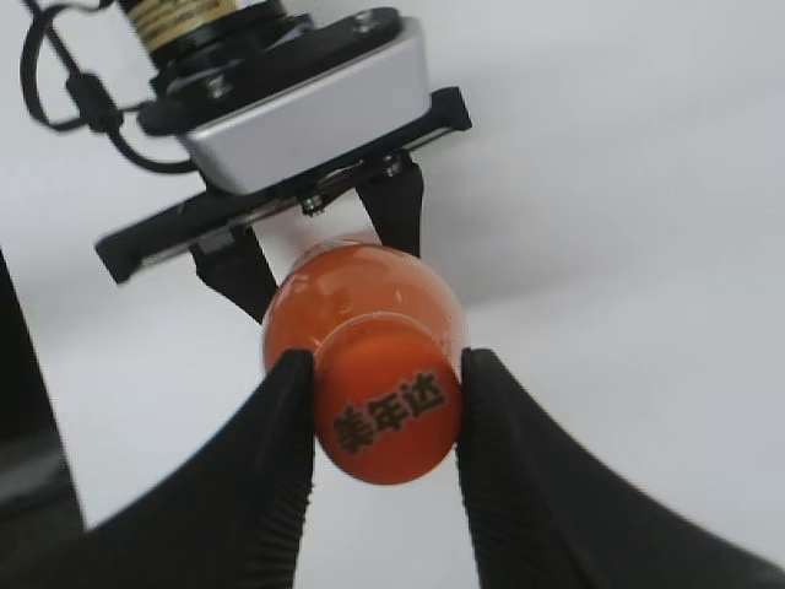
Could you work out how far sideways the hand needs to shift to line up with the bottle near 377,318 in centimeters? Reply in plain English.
The side-to-side move that centers the gripper on the bottle near 377,318 is 0.2cm left.
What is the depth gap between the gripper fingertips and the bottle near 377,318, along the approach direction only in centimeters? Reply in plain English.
Ignoring sideways offset, the bottle near 377,318 is ahead of the fingertips along the tool axis by 1.2cm.
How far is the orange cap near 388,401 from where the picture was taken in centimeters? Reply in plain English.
Relative to the camera, the orange cap near 388,401 sits at a depth of 11.3cm.
